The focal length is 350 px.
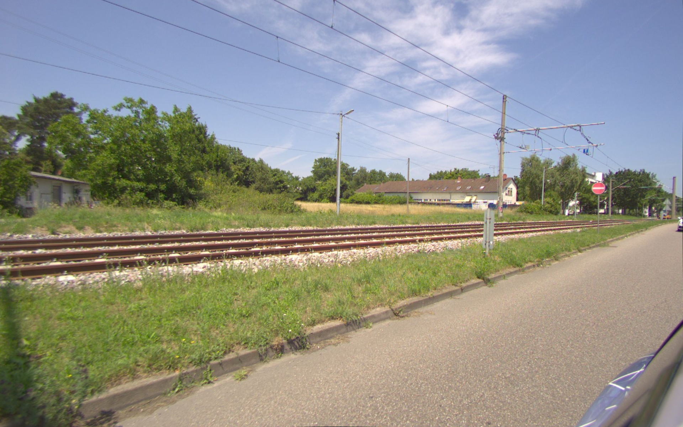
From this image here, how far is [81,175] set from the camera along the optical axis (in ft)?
79.9

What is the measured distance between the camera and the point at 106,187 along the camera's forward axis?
2627 cm

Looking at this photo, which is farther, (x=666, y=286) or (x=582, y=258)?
(x=582, y=258)

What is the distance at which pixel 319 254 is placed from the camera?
7.89 metres

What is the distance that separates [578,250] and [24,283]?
14.8 metres

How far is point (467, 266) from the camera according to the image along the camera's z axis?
7.84 metres

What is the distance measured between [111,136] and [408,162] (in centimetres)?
2974

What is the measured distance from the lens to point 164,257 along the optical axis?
5.95 m

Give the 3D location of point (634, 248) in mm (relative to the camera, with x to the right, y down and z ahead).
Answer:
(11982, 1508, 14212)

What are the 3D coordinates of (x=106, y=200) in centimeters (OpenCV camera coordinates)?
(-1652, -60, 2538)

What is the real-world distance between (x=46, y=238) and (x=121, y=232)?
1.80m

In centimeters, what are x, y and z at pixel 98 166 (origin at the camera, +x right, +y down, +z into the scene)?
(-1647, -286, 2439)

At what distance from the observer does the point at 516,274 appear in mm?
8242

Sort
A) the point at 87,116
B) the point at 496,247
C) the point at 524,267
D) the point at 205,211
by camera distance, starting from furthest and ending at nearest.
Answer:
1. the point at 87,116
2. the point at 205,211
3. the point at 496,247
4. the point at 524,267

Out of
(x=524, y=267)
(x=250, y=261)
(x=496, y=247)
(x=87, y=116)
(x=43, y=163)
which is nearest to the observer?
(x=250, y=261)

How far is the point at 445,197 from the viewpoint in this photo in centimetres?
7583

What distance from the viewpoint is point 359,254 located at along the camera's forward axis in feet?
24.5

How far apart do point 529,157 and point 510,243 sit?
3046 inches

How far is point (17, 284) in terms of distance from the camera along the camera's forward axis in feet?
12.9

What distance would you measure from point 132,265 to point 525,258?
8903 mm

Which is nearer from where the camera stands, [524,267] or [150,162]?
[524,267]

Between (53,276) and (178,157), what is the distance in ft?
77.0

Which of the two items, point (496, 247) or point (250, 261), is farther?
point (496, 247)
